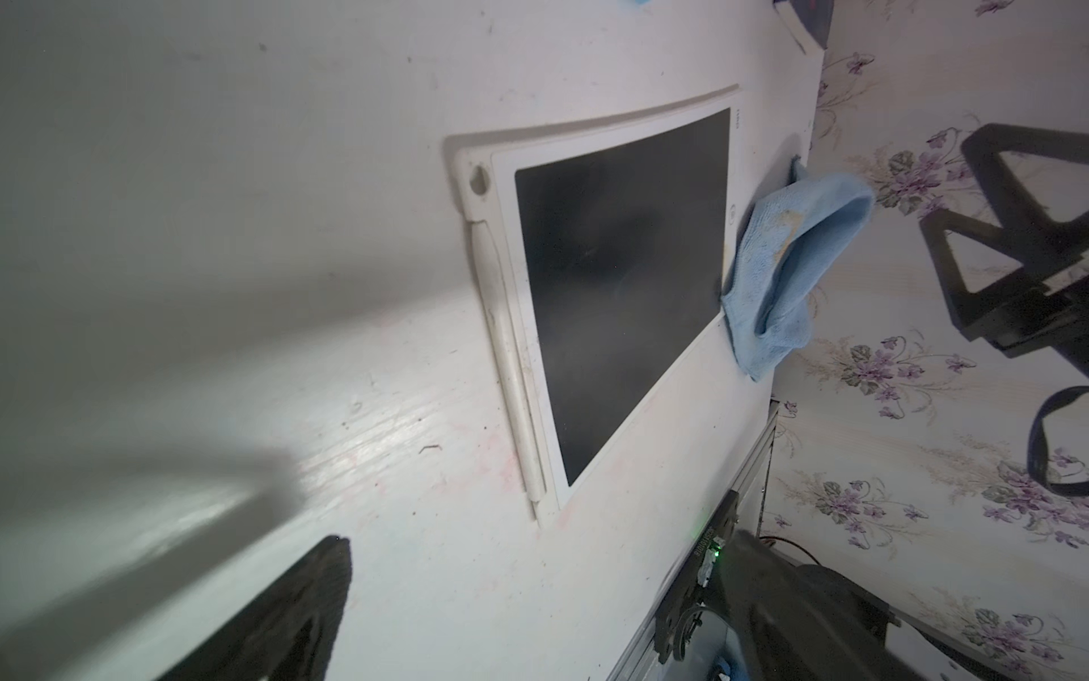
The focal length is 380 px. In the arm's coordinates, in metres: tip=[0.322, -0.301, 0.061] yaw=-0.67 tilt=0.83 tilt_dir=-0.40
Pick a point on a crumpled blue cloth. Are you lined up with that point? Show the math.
Crumpled blue cloth: at (789, 259)
Spot straight below the gripper: (425, 462)
Gap right in the image ≈ 0.428 m
Gap up in the image ≈ 0.038 m
Image right, in the arm's axes = (cos(yaw), sin(yaw)) = (cos(-0.67), sin(-0.67)) = (0.784, -0.621)
Image up, in the arm's axes = (-sin(yaw), cos(yaw)) = (0.621, 0.784)
Move = gap right · image right + gap up · image up = 0.428 · (0.784, -0.621) + 0.038 · (0.621, 0.784) = (0.359, -0.236) m
Target = tip + move = (0.322, -0.301) + (0.359, -0.236) = (0.681, -0.537) m
Length of the move = √(0.359² + (-0.236)²) = 0.430 m
Lined up (within 0.02 m)? 0.430 ≥ 0.02, so no
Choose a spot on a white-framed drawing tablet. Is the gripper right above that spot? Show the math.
White-framed drawing tablet: at (619, 282)
Spot straight below the gripper: (425, 462)
Gap right in the image ≈ 0.117 m
Gap up in the image ≈ 0.046 m
Image right, in the arm's axes = (cos(yaw), sin(yaw)) = (cos(-0.67), sin(-0.67)) = (0.784, -0.621)
Image up, in the arm's axes = (-sin(yaw), cos(yaw)) = (0.621, 0.784)
Move = gap right · image right + gap up · image up = 0.117 · (0.784, -0.621) + 0.046 · (0.621, 0.784) = (0.120, -0.037) m
Target = tip + move = (0.322, -0.301) + (0.120, -0.037) = (0.442, -0.338) m
Length of the move = √(0.120² + (-0.037)²) = 0.126 m
Lined up (within 0.02 m)? 0.126 ≥ 0.02, so no
